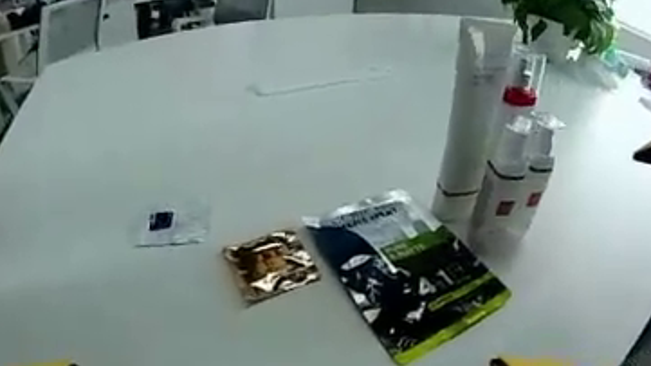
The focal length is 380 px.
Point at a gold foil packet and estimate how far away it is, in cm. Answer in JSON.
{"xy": [271, 264], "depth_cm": 30.2}
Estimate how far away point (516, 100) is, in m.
0.273
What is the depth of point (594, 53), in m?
0.762
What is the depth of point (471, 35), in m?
0.235
